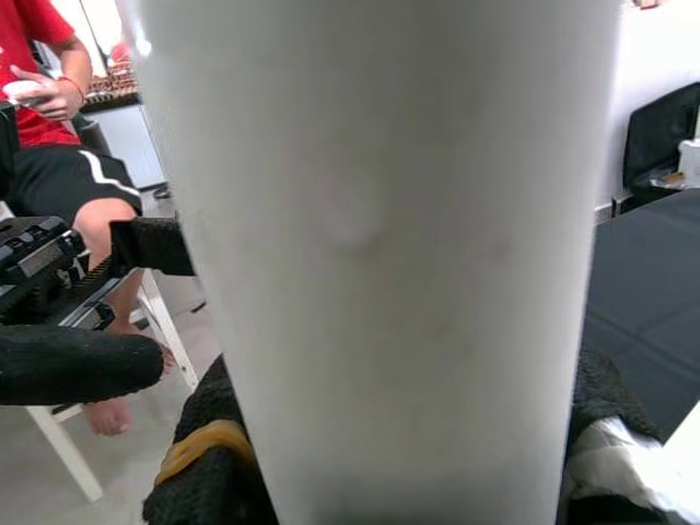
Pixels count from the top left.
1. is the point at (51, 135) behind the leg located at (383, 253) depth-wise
Yes
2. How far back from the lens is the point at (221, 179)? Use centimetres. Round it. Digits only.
5
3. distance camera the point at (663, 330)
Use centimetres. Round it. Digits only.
31
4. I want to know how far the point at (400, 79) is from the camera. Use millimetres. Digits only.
53
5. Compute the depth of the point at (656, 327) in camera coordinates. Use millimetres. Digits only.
315
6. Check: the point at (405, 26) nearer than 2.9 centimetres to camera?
No
